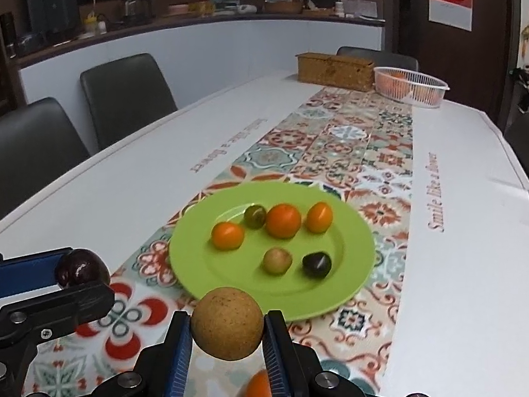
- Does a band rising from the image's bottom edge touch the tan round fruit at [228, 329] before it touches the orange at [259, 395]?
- No
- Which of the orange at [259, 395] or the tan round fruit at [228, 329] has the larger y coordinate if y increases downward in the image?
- The orange
